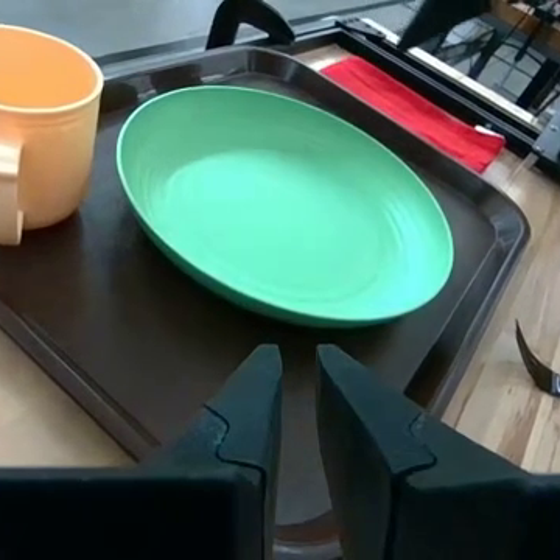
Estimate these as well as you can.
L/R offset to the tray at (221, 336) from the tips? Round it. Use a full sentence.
The arm's lateral step to align the jaws with the tray at (221, 336) is 3 cm to the left.
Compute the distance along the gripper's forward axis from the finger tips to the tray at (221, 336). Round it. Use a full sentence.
Moving straight along its axis, the tool tip reaches the level of the tray at (221, 336) after 18 cm.
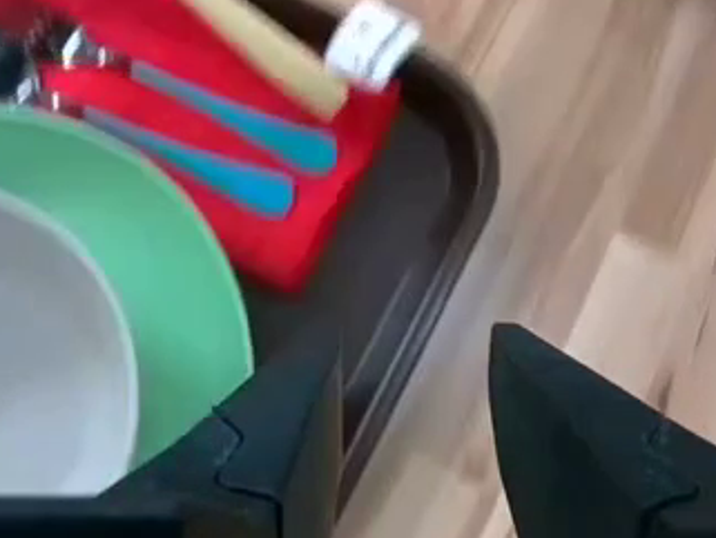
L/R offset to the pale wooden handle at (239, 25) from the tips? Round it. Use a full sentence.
The arm's lateral step to align the jaws with the pale wooden handle at (239, 25) is 7 cm to the left.
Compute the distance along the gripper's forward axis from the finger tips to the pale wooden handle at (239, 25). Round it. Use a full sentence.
Moving straight along its axis, the tool tip reaches the level of the pale wooden handle at (239, 25) after 29 cm.
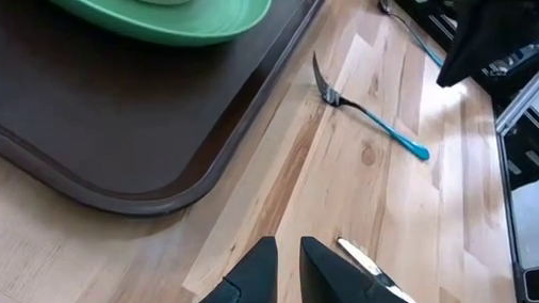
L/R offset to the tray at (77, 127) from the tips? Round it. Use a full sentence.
The arm's lateral step to align the jaws with the tray at (77, 127) is 12 cm to the left.
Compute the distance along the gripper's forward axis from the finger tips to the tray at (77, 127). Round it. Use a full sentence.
Moving straight along its axis, the tool tip reaches the level of the tray at (77, 127) after 11 cm.
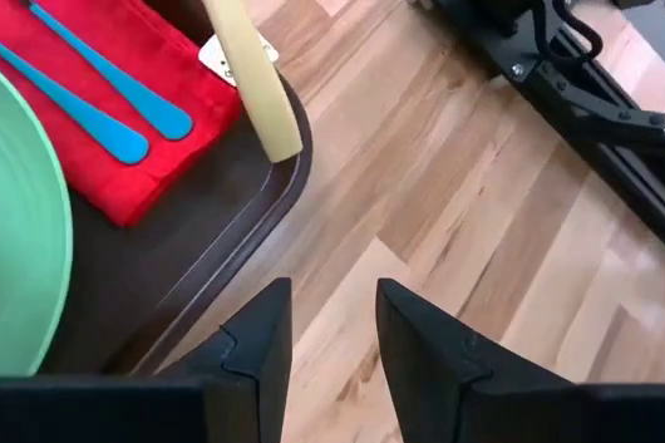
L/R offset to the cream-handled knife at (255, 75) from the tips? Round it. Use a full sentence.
The arm's lateral step to align the jaws with the cream-handled knife at (255, 75) is 3 cm to the left.
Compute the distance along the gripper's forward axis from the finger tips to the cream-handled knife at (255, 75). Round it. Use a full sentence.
Moving straight along its axis, the tool tip reaches the level of the cream-handled knife at (255, 75) after 8 cm.
